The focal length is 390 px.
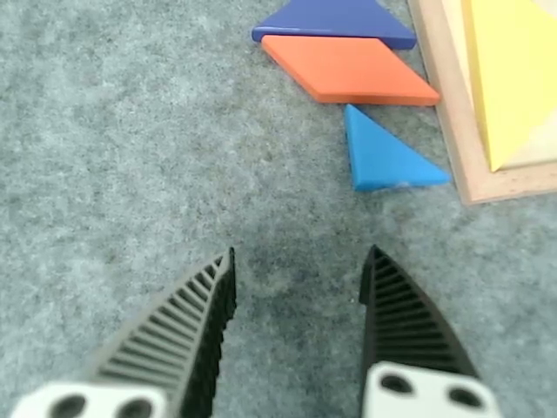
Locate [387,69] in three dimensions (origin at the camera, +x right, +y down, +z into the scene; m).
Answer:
(0.044, -0.057, 0.156)

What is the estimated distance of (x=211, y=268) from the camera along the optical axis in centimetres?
12.2

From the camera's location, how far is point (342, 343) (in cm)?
14.1

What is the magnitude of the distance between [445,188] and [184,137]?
4.16 inches

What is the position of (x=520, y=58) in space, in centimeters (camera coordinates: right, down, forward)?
(9.6, -6.1, 15.5)

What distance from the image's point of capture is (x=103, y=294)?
0.15 meters

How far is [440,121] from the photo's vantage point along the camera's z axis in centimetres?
15.9

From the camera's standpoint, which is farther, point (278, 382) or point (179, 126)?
point (179, 126)

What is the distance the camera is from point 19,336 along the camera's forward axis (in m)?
0.14

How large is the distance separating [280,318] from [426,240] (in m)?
0.06

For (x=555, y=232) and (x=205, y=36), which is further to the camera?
(x=205, y=36)

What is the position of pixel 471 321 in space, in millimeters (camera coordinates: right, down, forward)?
(70, 39, 142)

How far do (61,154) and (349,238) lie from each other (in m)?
0.12

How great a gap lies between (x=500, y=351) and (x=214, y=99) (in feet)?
0.47

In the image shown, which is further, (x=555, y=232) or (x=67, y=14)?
(x=67, y=14)

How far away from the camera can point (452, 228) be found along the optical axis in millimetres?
149

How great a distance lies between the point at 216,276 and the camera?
0.12 m

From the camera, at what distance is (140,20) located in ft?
0.57

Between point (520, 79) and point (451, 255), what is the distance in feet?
0.24

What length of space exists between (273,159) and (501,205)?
0.293 ft

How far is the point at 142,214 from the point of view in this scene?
0.505 ft
